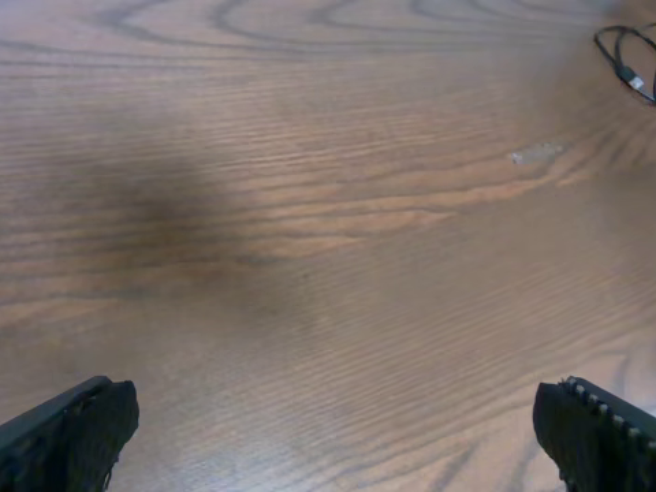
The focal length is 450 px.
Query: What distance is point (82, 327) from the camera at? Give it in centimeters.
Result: about 28.4 cm
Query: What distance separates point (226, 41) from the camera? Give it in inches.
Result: about 16.2 in
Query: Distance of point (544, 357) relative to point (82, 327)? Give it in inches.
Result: about 14.1 in
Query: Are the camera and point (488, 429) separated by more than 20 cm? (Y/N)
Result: Y
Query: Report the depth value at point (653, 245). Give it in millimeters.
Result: about 479 mm
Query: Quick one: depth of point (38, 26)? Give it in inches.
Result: about 14.1 in
